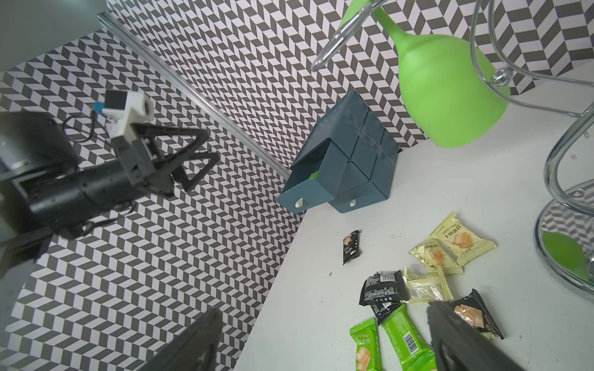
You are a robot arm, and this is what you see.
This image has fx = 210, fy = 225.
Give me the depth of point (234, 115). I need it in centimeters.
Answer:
~84 centimetres
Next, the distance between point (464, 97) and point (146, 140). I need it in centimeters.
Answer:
~38 centimetres
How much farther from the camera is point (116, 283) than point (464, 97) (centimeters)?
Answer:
~39 centimetres
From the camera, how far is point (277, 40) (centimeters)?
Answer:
~55 centimetres
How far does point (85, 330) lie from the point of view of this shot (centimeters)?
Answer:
~54 centimetres
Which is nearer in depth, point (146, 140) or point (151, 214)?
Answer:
point (146, 140)
